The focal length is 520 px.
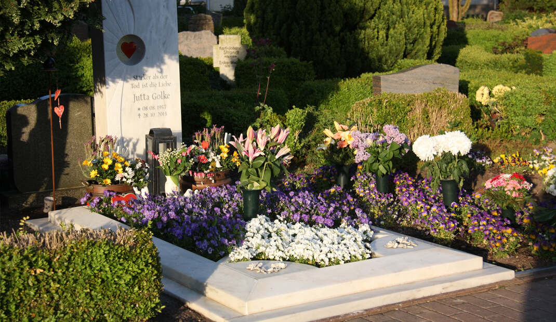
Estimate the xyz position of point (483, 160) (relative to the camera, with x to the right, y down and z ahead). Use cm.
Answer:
(315, 0, 803)

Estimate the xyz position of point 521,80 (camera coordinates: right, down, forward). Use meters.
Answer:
(5.21, -1.71, 11.20)

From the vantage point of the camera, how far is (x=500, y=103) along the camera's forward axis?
9.99m

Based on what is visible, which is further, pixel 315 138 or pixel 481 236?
pixel 315 138

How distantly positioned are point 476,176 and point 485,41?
1651 centimetres

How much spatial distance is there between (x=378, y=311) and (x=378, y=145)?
9.82 ft

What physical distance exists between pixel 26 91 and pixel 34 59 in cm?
712

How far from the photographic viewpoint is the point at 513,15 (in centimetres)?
3044

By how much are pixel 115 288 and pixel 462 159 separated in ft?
17.1

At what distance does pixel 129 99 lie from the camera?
6.61 meters

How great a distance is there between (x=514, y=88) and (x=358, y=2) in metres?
5.47

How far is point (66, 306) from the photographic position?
10.3 feet

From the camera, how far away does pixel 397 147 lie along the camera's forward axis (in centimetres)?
632

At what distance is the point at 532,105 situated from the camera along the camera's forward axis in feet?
30.4

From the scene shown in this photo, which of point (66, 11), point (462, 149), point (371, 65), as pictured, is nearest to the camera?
point (66, 11)

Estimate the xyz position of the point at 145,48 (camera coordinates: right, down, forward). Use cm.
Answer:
(-168, -144, 668)

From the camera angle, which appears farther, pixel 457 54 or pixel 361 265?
pixel 457 54

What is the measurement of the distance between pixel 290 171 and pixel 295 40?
22.4 feet

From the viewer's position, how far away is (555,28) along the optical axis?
21281mm

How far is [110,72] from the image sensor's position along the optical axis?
6.43 metres

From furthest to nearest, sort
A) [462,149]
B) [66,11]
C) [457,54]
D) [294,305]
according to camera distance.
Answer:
[457,54] → [462,149] → [66,11] → [294,305]

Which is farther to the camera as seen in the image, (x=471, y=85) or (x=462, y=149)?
(x=471, y=85)

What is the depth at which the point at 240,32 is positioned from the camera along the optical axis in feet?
81.0
